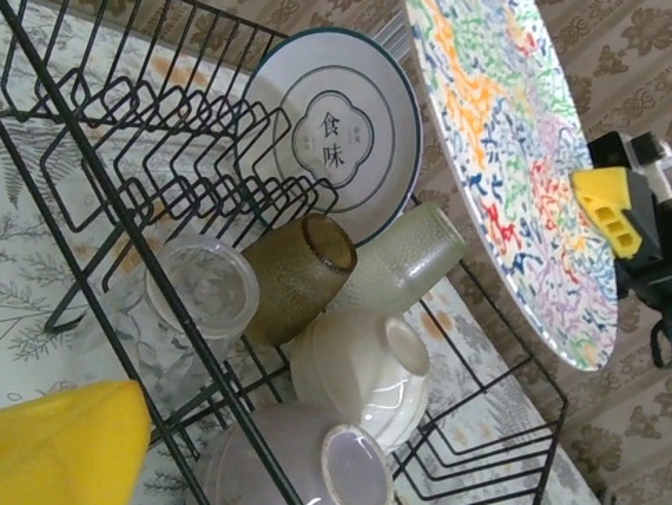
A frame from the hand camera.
Input: From this vantage point, how far off is the plate located at x=346, y=97? Tell me briefly.
Output: The camera sees the plate located at x=346, y=97 at a depth of 48.3 centimetres.
Input: Operator check: the plate located at x=346, y=97 left or right of TCP? Tell me briefly.
Output: The plate located at x=346, y=97 lies to the gripper's left.
